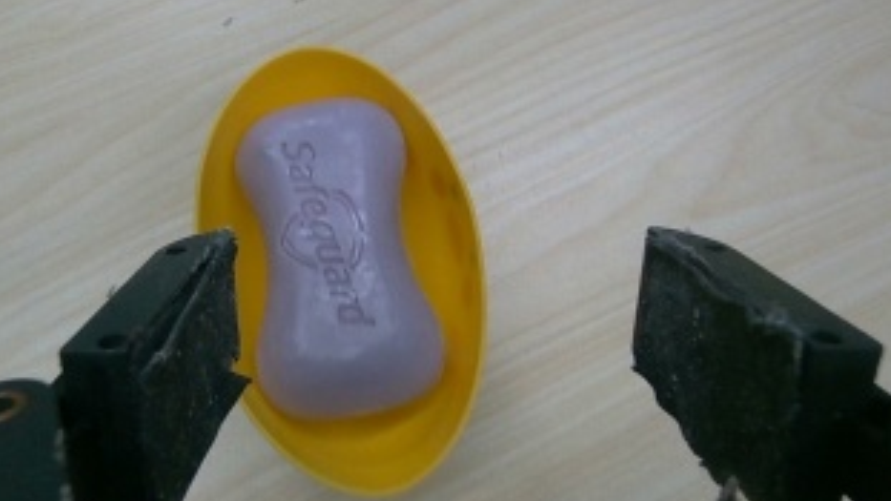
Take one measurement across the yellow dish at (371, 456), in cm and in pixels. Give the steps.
Actual size: about 12.5 cm
Opposite edges: (293, 53), (405, 489)
Size in the image = sqrt((405 - 293)^2 + (489 - 53)^2) = 450 px
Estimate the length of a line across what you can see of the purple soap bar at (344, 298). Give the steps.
Actual size: about 8.7 cm
Opposite edges: (325, 101), (356, 414)
Size in the image = sqrt((356 - 325)^2 + (414 - 101)^2) = 315 px
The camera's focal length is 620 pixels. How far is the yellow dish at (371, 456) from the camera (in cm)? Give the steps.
Depth = focal length * actual size / size in the image = 620 * 12.5 / 450 = 17.2 cm
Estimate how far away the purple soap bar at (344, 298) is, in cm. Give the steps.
Depth = focal length * actual size / size in the image = 620 * 8.7 / 315 = 17.1 cm
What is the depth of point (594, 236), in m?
0.23
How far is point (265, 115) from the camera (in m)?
0.18
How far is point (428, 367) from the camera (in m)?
0.17
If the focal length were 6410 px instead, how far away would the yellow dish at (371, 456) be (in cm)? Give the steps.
Depth = focal length * actual size / size in the image = 6410 * 12.5 / 450 = 178.1 cm
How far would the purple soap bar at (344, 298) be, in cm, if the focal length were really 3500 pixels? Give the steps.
Depth = focal length * actual size / size in the image = 3500 * 8.7 / 315 = 96.7 cm
